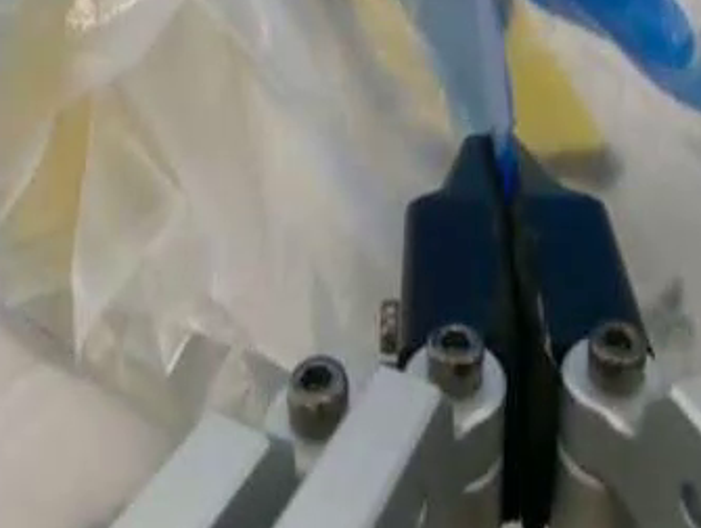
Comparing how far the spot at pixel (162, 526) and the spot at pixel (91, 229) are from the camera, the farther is the spot at pixel (91, 229).
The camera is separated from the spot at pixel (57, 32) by 17.3 centimeters.
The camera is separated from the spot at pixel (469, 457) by 8.7 centimeters.
